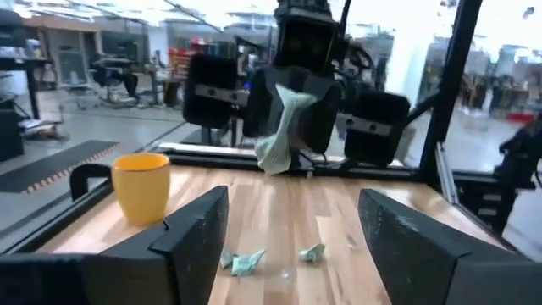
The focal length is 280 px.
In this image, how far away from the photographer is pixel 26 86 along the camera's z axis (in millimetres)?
3748

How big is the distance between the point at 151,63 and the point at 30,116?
186.8 cm

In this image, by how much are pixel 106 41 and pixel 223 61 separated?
5.42 meters

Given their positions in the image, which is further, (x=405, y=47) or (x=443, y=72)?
(x=405, y=47)

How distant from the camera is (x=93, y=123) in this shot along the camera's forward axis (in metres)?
4.43

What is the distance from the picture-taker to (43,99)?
462.6cm

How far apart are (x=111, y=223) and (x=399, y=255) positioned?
489 mm

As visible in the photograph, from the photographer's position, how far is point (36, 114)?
3.83 m

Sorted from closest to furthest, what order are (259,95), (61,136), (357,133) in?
(259,95), (357,133), (61,136)

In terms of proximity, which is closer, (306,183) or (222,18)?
(306,183)

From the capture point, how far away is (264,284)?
0.35 meters

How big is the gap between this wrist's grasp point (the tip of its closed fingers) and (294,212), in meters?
0.43

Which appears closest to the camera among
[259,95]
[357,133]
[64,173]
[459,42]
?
[259,95]

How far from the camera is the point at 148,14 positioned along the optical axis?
4382 millimetres

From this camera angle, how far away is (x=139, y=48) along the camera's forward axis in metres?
4.58

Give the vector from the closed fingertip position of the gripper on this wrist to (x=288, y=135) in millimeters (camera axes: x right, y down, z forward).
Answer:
(-1, -31, 53)

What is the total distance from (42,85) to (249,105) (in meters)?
5.94

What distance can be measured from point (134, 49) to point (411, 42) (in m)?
4.26

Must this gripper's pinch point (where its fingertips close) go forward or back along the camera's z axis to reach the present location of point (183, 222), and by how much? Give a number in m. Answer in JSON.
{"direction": "back", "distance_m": 0.035}

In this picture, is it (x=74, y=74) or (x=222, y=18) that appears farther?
(x=74, y=74)

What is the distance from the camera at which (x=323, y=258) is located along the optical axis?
0.40m

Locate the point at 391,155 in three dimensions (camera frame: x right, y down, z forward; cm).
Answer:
(10.0, 0.0, 23.0)

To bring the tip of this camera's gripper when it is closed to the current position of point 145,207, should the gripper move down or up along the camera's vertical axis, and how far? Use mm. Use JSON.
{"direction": "down", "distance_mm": 64}

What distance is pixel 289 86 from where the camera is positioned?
0.755ft

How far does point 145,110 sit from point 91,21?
1.64m

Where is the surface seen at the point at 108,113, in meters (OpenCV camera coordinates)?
(-3.046, -0.781, 5.050)

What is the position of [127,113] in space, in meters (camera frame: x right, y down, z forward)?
(-2.727, -0.773, 5.109)
